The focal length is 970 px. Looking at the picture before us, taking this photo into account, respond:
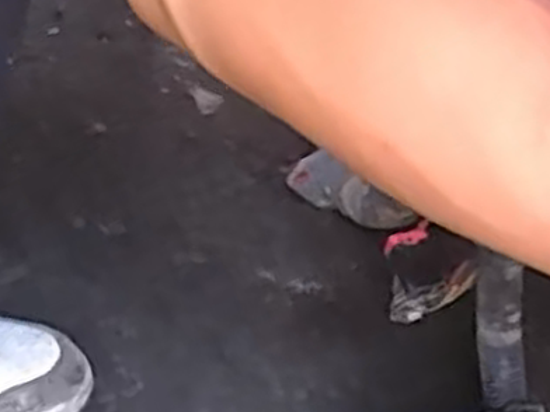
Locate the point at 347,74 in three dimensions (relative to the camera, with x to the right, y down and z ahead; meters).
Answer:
(0.021, -0.040, 0.302)

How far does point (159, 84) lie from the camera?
1160mm

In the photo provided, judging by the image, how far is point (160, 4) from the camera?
339 mm

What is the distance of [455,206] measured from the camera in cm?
29.3

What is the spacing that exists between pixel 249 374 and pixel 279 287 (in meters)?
0.13

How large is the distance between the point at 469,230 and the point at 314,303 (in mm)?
432

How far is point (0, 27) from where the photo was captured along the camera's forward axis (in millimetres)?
367

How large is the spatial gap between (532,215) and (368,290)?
470 millimetres

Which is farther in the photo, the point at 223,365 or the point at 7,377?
the point at 223,365

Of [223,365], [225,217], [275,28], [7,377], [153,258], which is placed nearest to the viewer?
[275,28]

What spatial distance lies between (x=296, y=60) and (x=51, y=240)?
0.50 m

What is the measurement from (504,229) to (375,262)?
0.50 m

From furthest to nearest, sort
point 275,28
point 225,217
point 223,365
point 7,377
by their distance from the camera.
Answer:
point 225,217 > point 223,365 > point 7,377 > point 275,28

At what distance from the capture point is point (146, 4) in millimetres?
344

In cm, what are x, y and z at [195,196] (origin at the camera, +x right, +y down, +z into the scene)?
(-7.1, -0.8, 87.0)

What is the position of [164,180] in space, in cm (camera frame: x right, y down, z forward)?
(-10.3, -2.4, 90.3)

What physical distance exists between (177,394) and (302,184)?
11.84 inches

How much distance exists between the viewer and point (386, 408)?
2.002ft

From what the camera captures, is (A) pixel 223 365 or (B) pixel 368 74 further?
(A) pixel 223 365

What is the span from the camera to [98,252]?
2.482ft

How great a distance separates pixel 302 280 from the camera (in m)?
0.75

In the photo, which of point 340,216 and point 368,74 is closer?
point 368,74

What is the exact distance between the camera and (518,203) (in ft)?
0.92
